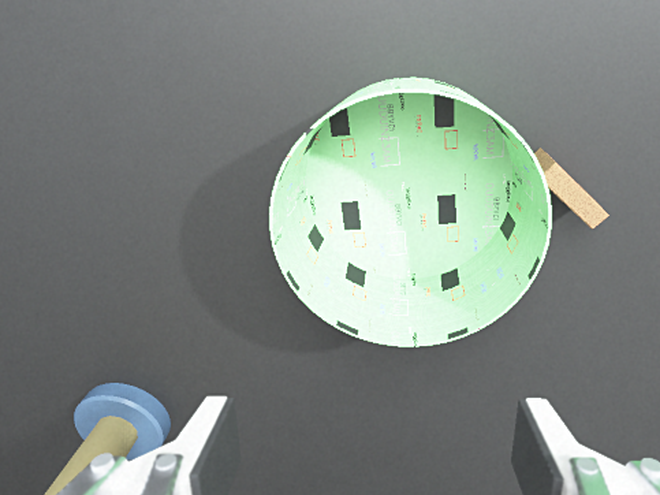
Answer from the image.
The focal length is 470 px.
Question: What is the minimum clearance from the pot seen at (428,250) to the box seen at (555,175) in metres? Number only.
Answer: 0.007

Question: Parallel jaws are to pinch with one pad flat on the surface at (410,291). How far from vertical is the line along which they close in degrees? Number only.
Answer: 87

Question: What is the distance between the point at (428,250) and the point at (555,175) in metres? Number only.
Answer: 0.111

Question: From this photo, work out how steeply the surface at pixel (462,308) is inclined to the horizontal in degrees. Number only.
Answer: 87

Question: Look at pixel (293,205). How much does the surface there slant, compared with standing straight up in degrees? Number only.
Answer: 3

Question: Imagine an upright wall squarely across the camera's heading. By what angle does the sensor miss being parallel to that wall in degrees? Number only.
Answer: 62

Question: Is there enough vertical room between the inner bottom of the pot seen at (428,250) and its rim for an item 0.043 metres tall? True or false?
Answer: true

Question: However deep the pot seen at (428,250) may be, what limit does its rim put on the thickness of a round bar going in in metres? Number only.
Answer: 0.161

